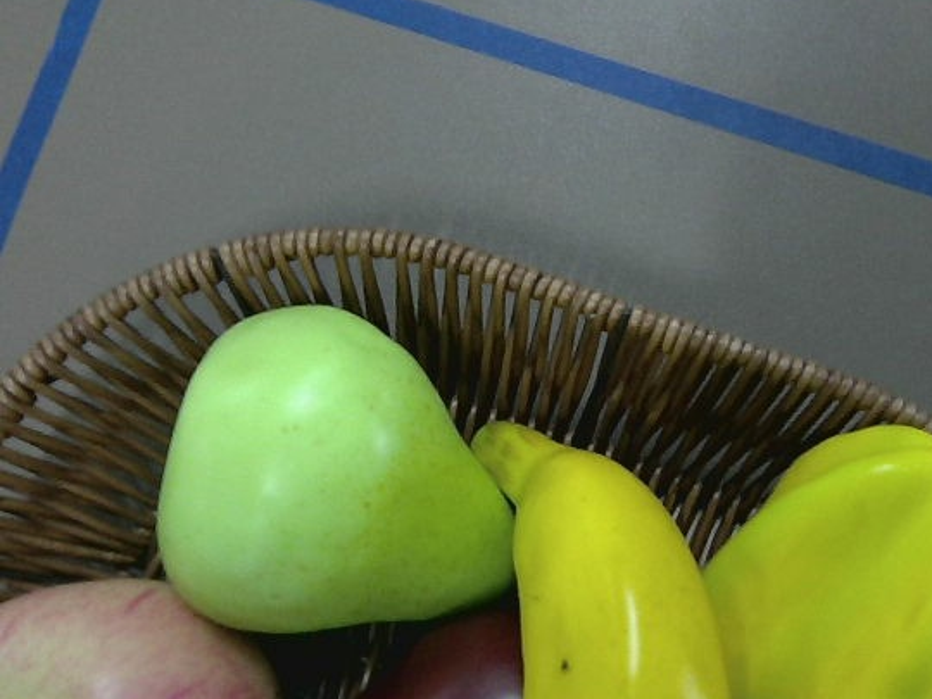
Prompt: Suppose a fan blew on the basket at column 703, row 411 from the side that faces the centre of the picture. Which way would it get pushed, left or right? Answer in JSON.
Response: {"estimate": "right"}

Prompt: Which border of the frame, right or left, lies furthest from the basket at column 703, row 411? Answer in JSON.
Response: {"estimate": "left"}

